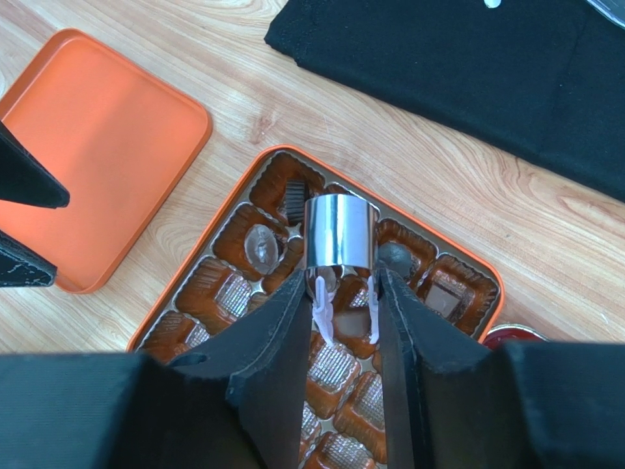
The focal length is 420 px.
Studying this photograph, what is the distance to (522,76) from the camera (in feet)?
1.01

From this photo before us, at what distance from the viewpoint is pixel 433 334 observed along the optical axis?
85 millimetres

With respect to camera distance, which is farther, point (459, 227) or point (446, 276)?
point (459, 227)

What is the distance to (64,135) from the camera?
38.4 centimetres

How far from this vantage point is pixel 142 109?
374 millimetres

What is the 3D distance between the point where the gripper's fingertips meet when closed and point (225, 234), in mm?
158

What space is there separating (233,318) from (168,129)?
17.6 centimetres

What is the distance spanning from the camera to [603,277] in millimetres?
281

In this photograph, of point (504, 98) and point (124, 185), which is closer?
point (504, 98)

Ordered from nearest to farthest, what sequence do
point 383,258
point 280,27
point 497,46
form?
1. point 383,258
2. point 497,46
3. point 280,27

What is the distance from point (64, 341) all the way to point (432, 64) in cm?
36.7

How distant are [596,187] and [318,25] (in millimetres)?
253

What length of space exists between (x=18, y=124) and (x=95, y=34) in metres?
0.11

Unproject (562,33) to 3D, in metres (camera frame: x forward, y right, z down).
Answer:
(0.309, 0.194, -0.156)

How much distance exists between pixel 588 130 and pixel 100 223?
1.276ft

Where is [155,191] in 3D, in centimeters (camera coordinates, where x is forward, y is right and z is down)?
(35.7, -12.9, -3.6)

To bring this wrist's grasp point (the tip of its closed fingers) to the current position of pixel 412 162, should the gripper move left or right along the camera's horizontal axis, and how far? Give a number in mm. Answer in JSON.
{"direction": "right", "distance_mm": 68}

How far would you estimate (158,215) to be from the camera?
1.165 feet

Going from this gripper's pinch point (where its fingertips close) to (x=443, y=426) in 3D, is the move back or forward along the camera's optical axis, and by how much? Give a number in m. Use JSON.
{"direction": "back", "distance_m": 0.096}

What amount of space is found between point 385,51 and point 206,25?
0.544ft

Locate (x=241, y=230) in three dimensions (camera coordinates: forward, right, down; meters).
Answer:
(0.298, -0.049, -0.003)

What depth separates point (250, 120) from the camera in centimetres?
35.5

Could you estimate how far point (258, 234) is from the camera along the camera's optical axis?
30.4cm

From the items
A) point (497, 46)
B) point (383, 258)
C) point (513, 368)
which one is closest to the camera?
point (513, 368)

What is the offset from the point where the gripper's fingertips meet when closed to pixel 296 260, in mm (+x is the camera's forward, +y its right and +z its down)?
(142, -21, 1)

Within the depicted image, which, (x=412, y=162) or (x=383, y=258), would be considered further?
(x=412, y=162)

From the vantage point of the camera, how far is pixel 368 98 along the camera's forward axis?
339 millimetres
